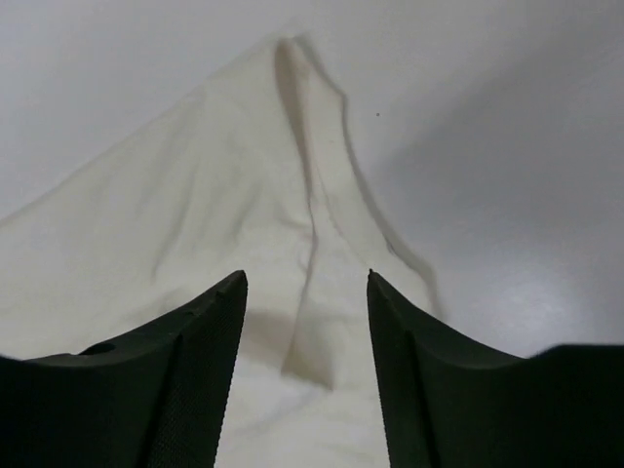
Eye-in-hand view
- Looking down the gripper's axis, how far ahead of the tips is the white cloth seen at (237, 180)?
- 10.5 centimetres
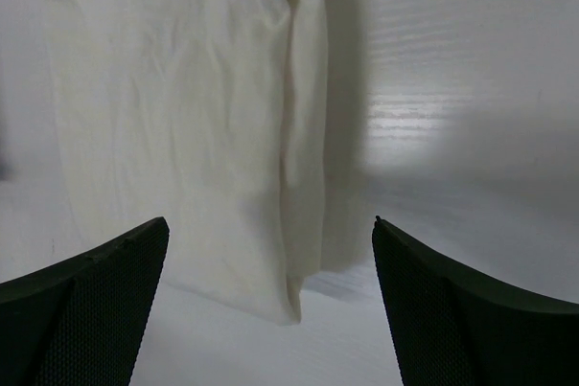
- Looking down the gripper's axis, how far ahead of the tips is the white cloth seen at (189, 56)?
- 10.1 centimetres
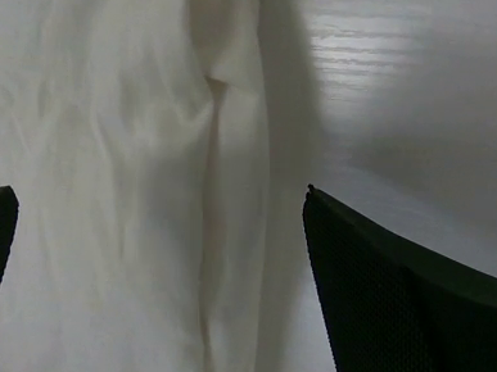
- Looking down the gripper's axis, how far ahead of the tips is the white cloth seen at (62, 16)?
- 6.9 centimetres
